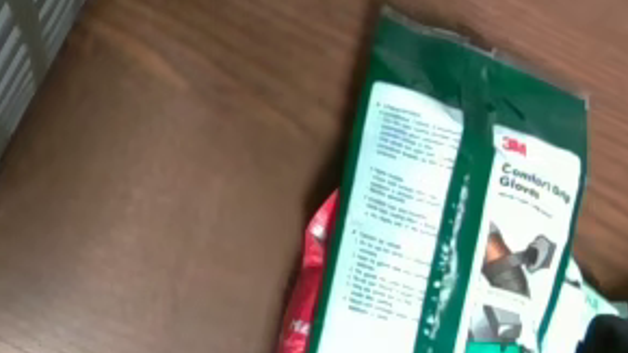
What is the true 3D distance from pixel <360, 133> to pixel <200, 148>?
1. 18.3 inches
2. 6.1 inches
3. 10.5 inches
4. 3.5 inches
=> 4
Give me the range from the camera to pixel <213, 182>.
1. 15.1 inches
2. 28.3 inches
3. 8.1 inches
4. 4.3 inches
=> 1
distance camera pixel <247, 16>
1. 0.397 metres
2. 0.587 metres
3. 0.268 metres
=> 1
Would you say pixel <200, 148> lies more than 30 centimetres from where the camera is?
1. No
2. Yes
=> 2
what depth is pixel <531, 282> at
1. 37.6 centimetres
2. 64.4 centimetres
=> 1
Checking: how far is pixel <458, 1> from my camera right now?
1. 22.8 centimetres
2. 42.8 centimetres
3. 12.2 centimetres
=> 2
